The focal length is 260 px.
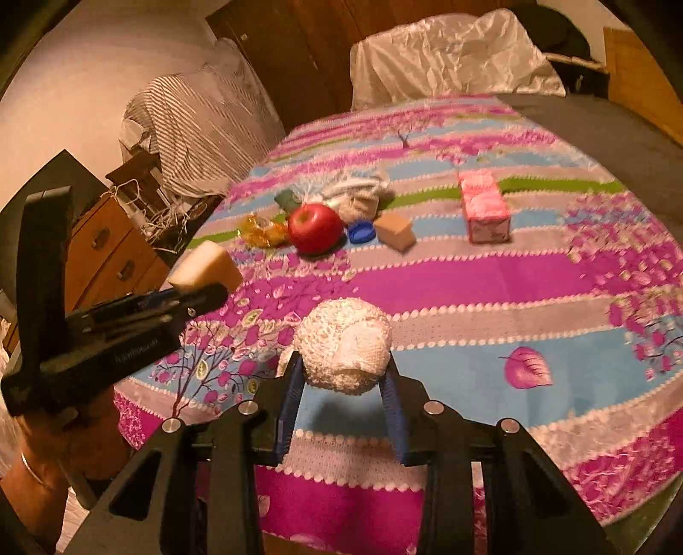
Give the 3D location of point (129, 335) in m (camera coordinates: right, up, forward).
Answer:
(-0.100, -0.021, 0.093)

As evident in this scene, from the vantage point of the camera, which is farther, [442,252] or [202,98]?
[202,98]

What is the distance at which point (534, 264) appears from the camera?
23.9cm

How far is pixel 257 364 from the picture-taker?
0.26 m

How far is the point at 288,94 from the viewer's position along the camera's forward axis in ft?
6.36

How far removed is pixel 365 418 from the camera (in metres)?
0.19

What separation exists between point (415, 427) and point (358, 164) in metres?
0.60

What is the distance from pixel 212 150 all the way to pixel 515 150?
1.52m

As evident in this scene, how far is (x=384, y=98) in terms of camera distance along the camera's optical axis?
1.19m

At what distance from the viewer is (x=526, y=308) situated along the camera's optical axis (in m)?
0.21

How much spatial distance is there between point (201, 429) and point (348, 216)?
35.7 cm

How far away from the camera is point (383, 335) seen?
113mm

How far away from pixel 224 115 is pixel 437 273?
1.86 m

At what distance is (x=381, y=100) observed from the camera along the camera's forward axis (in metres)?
1.20

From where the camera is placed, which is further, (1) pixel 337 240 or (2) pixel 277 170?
(2) pixel 277 170

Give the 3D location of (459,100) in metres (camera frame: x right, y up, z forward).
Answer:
(0.481, 0.782, 0.782)

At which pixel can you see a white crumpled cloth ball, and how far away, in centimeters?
(344, 344), 11.2 centimeters

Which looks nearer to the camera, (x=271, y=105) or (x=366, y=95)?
(x=366, y=95)
